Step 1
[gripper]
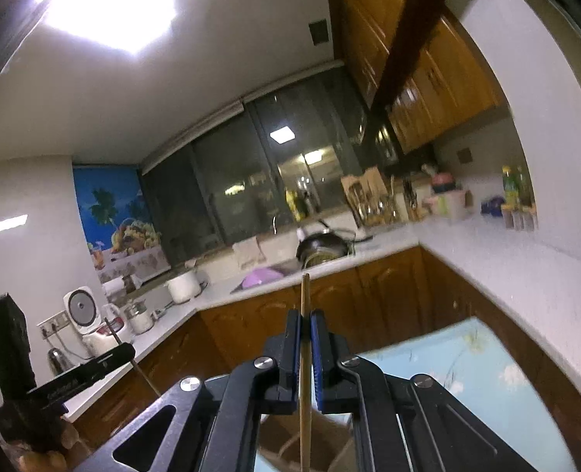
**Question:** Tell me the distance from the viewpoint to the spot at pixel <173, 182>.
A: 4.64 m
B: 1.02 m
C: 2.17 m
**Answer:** C

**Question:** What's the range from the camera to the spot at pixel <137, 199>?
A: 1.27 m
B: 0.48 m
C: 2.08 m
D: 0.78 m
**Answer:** C

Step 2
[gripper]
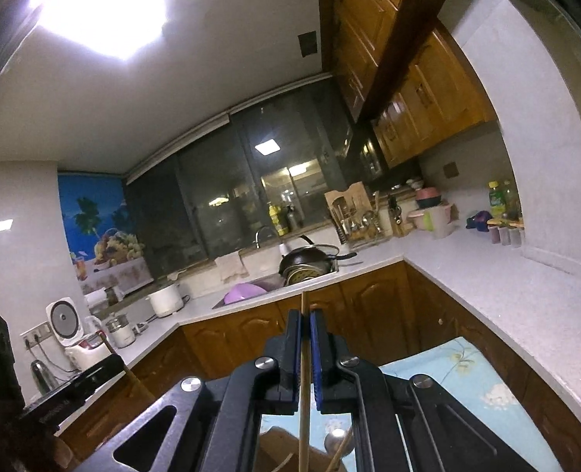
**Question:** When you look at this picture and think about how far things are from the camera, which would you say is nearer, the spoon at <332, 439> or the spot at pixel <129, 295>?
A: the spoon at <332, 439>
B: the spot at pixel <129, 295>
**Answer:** A

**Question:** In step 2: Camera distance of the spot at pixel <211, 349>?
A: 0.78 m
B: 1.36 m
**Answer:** B

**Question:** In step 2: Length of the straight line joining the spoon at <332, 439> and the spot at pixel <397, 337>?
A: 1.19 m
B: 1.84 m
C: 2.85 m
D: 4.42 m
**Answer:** A

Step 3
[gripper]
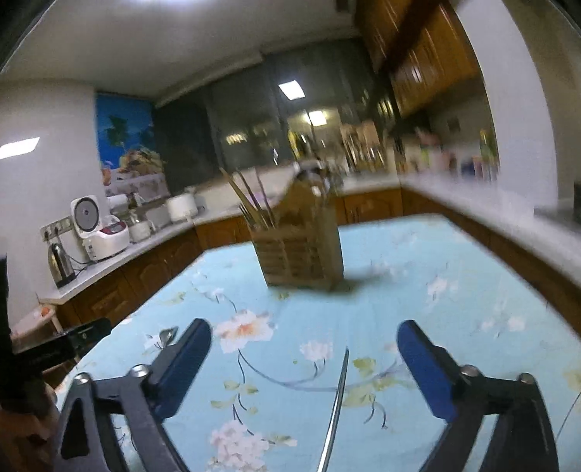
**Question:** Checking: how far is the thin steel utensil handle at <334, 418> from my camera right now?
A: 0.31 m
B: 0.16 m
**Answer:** B

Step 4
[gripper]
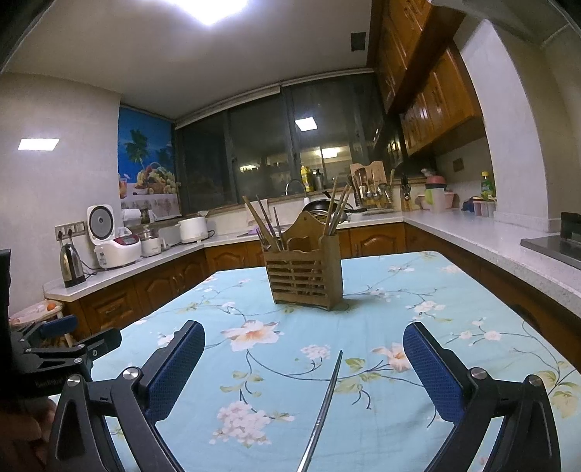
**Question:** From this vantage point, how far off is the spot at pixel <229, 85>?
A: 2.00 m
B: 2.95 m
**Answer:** A

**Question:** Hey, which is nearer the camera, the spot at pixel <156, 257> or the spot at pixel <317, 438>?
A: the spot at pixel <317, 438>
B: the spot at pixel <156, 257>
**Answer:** A

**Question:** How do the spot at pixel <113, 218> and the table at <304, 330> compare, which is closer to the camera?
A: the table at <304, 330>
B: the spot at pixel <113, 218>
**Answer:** A

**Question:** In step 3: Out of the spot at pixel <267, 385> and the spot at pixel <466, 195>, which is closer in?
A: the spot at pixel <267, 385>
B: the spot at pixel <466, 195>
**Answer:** A

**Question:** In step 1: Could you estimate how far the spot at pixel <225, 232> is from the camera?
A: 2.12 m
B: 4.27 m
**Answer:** A

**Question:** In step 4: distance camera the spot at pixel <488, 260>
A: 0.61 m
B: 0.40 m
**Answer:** B

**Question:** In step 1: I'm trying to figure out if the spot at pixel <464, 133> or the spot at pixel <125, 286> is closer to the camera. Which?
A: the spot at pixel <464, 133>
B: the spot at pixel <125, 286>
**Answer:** A

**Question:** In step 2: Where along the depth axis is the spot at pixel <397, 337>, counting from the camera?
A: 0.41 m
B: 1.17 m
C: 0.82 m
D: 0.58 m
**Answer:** B

